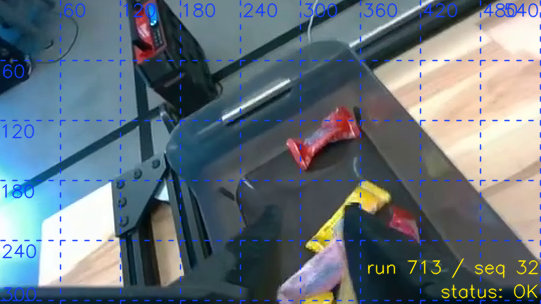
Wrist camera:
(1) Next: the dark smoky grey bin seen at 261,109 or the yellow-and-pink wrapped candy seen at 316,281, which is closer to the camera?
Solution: The yellow-and-pink wrapped candy.
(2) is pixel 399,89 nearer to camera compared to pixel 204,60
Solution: Yep.
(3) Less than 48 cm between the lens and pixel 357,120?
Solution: Yep.
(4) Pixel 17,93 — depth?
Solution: About 235.8 cm.
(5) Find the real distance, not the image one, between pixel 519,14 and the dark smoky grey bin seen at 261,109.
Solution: About 22.3 cm.
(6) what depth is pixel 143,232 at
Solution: About 28.2 cm.
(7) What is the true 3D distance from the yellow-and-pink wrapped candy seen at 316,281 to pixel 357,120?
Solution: About 13.2 cm.
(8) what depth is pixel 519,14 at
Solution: About 25.8 cm.
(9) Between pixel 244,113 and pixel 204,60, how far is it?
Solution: About 151.3 cm.
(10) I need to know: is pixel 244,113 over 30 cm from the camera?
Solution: Nope.
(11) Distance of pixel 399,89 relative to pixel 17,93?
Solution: About 283.3 cm.
